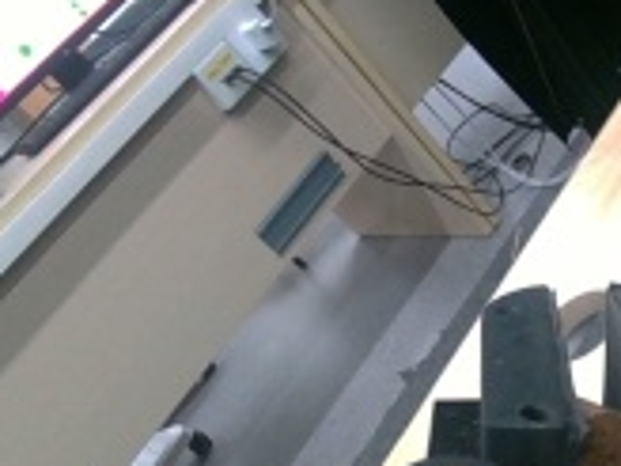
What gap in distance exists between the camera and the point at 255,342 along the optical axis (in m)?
2.242

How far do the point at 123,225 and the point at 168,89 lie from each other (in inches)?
9.31

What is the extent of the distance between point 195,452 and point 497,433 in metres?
2.003

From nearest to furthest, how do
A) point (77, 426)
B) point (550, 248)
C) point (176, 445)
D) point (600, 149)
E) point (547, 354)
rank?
point (547, 354)
point (550, 248)
point (600, 149)
point (77, 426)
point (176, 445)

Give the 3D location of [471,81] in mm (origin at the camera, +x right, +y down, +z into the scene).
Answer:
(394, -367, 2000)

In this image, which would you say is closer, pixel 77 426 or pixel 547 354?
pixel 547 354

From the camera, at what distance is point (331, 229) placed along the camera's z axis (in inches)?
95.83

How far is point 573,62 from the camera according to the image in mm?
1455

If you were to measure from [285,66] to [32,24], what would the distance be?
0.503 meters

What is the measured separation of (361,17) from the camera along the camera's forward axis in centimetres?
165.0

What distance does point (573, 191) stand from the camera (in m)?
0.519

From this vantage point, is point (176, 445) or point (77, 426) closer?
point (77, 426)

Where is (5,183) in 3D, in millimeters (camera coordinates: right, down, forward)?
(-490, -76, 1525)

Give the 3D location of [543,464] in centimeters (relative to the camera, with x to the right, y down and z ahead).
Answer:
(2.2, 2.2, 7.3)

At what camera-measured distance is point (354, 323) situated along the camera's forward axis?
1932mm

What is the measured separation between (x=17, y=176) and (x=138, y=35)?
0.344 metres

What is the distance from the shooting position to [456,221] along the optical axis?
183.3 cm

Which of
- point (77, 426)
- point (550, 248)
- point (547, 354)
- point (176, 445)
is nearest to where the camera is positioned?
point (547, 354)

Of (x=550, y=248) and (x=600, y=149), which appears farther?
(x=600, y=149)

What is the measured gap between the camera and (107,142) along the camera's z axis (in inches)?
55.86

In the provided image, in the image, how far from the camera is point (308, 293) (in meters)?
2.235

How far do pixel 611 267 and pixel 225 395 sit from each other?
5.854 feet

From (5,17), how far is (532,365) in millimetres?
1765
